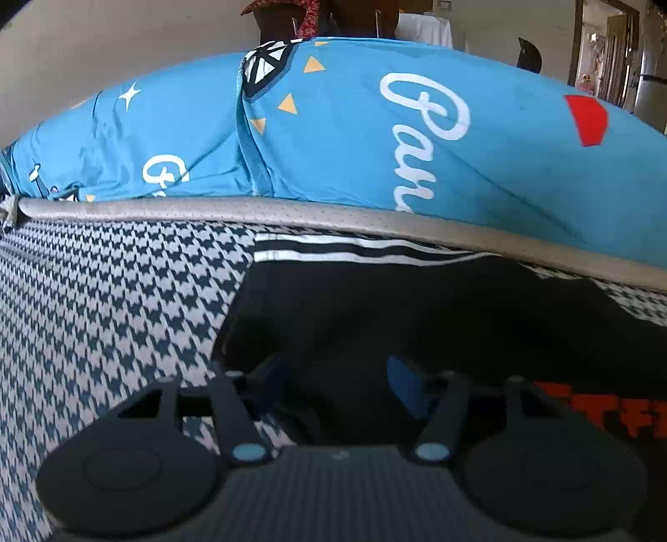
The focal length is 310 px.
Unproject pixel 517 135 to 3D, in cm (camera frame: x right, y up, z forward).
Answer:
(16.0, 13.7, 22.3)

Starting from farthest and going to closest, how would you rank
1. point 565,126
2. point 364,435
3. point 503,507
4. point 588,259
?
point 588,259
point 565,126
point 364,435
point 503,507

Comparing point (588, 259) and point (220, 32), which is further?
point (220, 32)

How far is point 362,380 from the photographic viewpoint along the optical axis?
171mm

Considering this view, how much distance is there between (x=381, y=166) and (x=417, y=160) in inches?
1.31

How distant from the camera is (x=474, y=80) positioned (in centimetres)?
21.1

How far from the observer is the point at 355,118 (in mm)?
247

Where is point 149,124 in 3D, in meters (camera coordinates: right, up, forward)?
(-0.228, 0.195, 0.282)

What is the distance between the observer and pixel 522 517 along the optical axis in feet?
0.117

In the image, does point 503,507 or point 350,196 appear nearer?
point 503,507

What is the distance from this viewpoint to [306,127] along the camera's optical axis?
259 millimetres

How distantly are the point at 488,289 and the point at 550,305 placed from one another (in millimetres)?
52

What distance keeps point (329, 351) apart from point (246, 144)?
21.5 centimetres

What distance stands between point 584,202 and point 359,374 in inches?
10.77

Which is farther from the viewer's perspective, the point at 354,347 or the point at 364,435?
the point at 354,347

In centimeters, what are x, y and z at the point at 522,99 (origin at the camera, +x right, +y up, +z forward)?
(16.4, 17.0, 20.7)

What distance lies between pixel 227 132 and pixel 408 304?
242 millimetres

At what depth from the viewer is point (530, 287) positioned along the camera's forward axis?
202mm

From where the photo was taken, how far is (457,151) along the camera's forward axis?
0.799 ft

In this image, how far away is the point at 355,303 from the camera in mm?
209

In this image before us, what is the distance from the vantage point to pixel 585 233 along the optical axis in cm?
24.4

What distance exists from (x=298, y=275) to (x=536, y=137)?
0.246 m

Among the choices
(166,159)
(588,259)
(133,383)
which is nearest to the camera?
(133,383)
